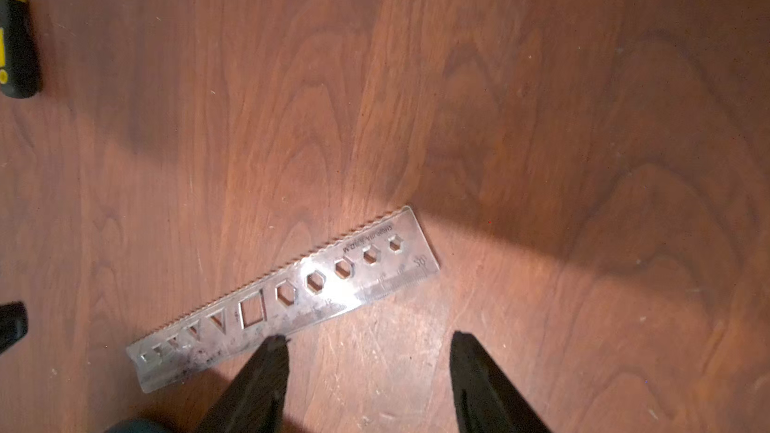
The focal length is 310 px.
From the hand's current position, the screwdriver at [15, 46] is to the left.
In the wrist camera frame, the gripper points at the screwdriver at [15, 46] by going up.
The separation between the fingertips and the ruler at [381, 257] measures 0.052m.
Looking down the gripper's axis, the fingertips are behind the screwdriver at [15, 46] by 0.141m.
